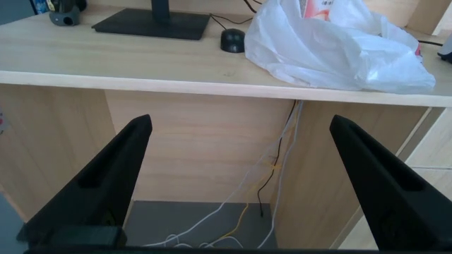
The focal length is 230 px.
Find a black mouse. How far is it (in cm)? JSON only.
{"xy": [234, 41], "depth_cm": 42.7}
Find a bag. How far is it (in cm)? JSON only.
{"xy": [339, 49], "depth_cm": 26.5}
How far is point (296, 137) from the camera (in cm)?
90.1
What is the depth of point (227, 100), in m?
0.865
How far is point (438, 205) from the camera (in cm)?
7.3
